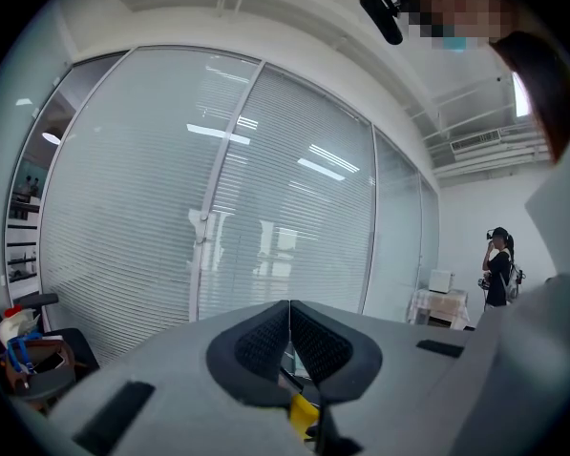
If I'm looking through this camera, how far away is pixel x=312, y=108?
Answer: Close to 0.806 metres.
In this picture, how far from the camera is pixel x=395, y=159?
Answer: The camera is 1.162 metres from pixel x=395, y=159.
Given pixel x=388, y=268 and pixel x=285, y=96, return the one closer to the camera.
Answer: That would be pixel x=285, y=96.
Estimate the camera's range to pixel x=243, y=157.
Answer: Roughly 0.633 metres.
Pixel x=382, y=119 or pixel x=245, y=217: which one is farther away from the camera?
Answer: Pixel x=382, y=119 is more distant.
